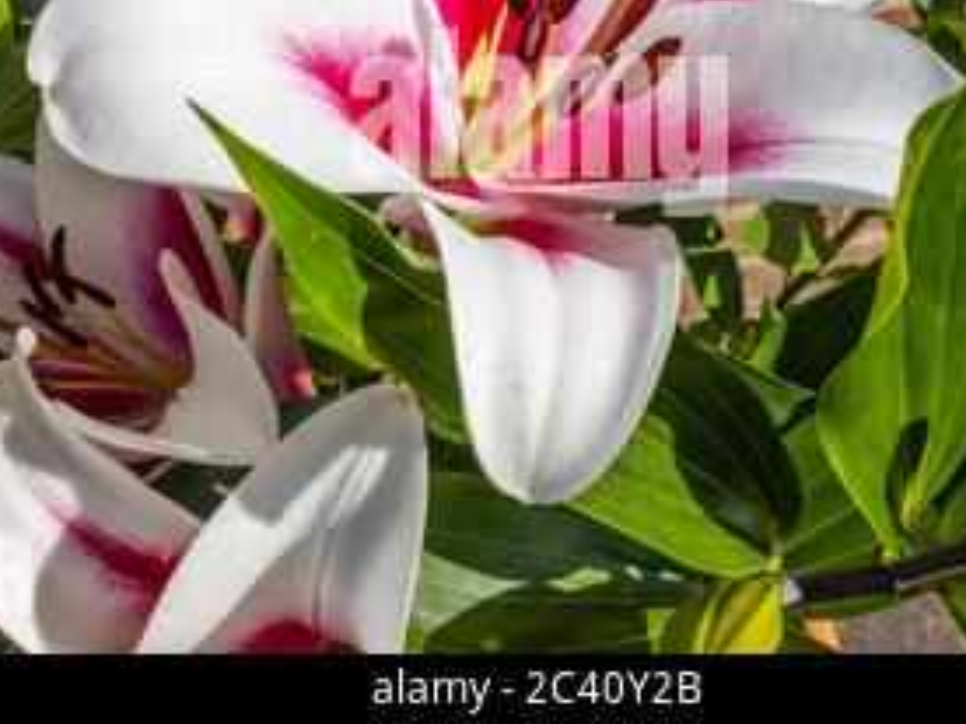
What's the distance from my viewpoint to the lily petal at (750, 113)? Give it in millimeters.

Judging by eye, the lily petal at (750, 113) is 522 mm from the camera.

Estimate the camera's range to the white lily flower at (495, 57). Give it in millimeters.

In this image, the depth of the white lily flower at (495, 57) is roughly 557 mm.

